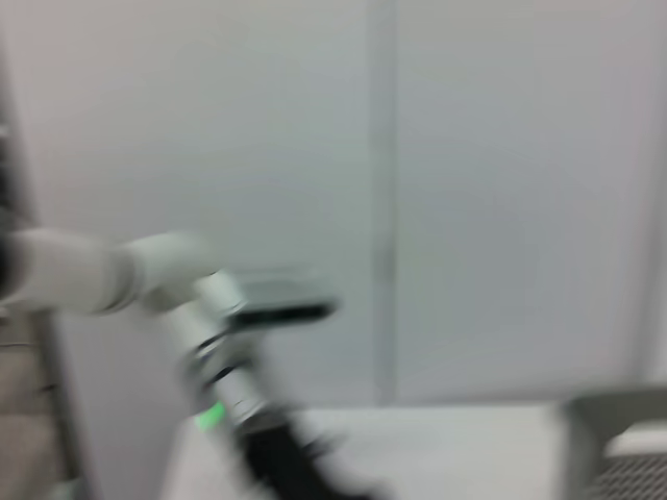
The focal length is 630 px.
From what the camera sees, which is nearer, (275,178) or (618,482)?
(618,482)

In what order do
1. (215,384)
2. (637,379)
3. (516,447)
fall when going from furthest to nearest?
(637,379) > (516,447) > (215,384)

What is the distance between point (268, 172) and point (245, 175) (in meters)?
0.024

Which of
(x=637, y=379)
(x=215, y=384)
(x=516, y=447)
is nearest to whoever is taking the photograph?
(x=215, y=384)

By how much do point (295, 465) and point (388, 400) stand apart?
0.374 metres

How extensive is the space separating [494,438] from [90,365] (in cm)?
47.0

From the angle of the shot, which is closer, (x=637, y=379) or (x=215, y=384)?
(x=215, y=384)

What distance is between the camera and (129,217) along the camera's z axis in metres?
0.669

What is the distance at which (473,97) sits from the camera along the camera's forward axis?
64.9 centimetres

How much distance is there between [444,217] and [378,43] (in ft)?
0.651

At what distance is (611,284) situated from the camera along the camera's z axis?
0.752m

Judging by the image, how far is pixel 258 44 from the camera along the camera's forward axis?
612 millimetres

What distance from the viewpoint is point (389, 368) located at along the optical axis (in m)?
0.766

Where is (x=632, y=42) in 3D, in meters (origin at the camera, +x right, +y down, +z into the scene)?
(0.294, -0.213, 0.641)

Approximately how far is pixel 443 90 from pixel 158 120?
0.287 metres

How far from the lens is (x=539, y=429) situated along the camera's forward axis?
0.730m

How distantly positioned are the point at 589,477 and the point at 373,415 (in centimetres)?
30.6

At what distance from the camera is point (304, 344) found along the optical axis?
29.19 inches

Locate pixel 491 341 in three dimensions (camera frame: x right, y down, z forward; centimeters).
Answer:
(18.3, 10.6, 76.5)

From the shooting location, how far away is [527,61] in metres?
0.640

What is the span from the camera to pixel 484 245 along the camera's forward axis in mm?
715

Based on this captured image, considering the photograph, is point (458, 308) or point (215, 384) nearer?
point (215, 384)

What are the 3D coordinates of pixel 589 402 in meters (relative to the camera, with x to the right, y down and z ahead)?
(0.180, 0.107, 0.460)
